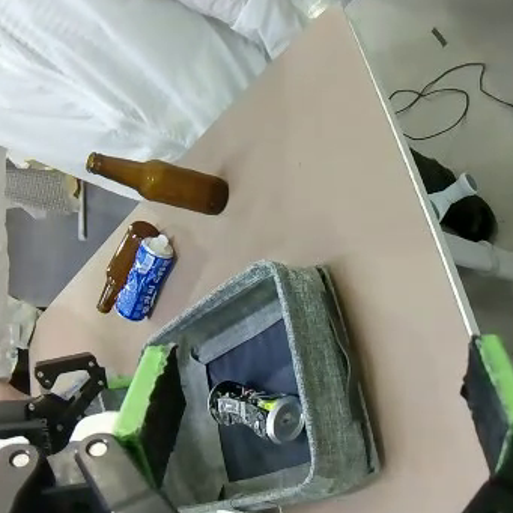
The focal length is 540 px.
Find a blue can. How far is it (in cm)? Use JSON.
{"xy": [154, 262], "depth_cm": 77.1}
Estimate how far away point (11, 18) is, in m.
0.600
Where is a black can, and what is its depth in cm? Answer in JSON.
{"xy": [274, 415], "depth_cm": 50.3}
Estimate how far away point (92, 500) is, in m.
0.090
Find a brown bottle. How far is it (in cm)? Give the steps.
Location: (170, 185)
Edges: (152, 201), (162, 161)
Span in the image = sqrt((162 - 152)^2 + (201 - 161)^2) = 41 px
Actual span ≈ 5.2 cm
Depth = focal length * actual span / span in the image = 540 * 5.2 / 41 = 68.5 cm
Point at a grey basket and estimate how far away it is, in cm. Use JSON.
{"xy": [334, 461], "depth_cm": 41.8}
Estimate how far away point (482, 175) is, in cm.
145.2
